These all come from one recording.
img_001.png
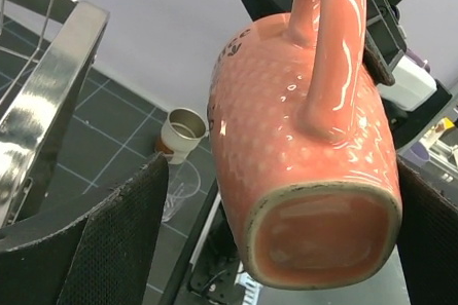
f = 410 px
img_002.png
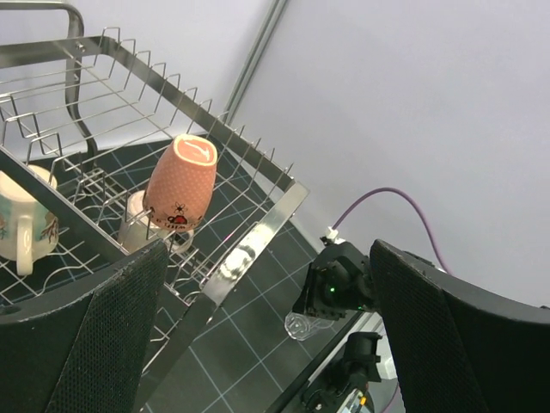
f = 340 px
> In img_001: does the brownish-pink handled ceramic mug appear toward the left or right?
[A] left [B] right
B
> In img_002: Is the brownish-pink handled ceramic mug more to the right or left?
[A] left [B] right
A
